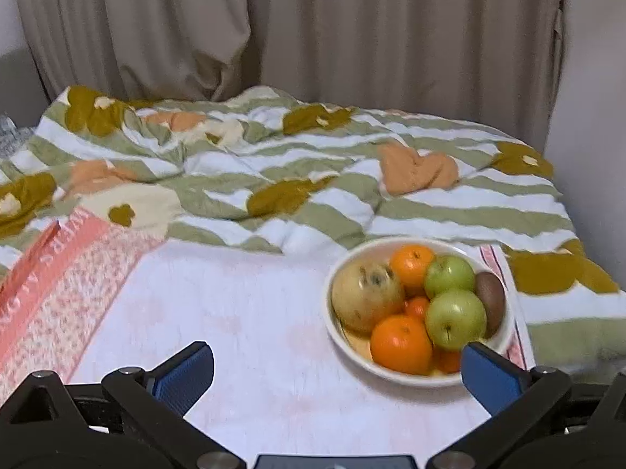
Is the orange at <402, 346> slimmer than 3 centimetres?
no
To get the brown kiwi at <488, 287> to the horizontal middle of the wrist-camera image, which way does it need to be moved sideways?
left
